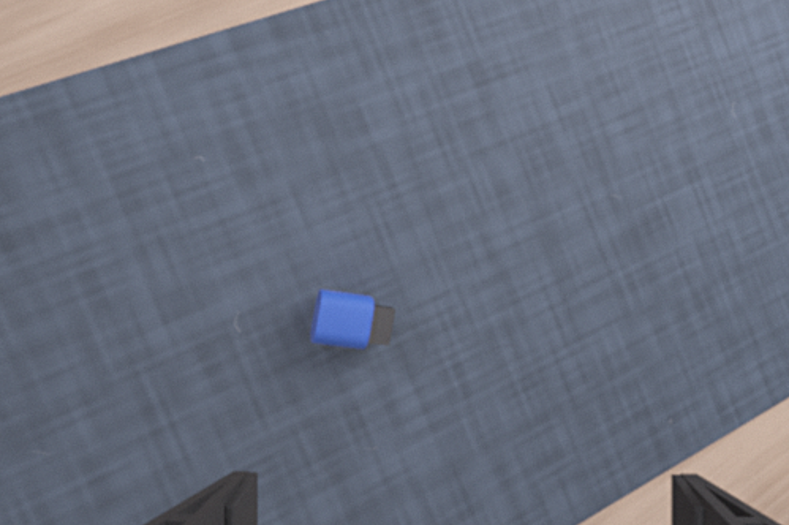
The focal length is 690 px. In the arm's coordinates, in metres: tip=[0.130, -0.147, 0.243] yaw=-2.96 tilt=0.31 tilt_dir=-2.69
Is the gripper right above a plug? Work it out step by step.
Plug: at (350, 320)
Spot straight below the gripper: (341, 346)
Gap right in the picture ≈ 0.001 m
Gap up in the picture ≈ 0.015 m
Picture right, in the arm's axes = (cos(yaw), sin(yaw)) = (cos(-2.96), sin(-2.96)) = (-0.984, -0.181)
Picture up, in the arm's axes = (-sin(yaw), cos(yaw)) = (0.181, -0.984)
Move = gap right × picture right + gap up × picture up = 0.001 × (-0.984, -0.181) + 0.015 × (0.181, -0.984) = (0.002, -0.015) m
Target = tip + move = (0.130, -0.147) + (0.002, -0.015) = (0.132, -0.162) m
Distance to move = √(0.002² + (-0.015)²) = 0.015 m
Lined up (within 0.02 m)? 0.015 < 0.02, so yes
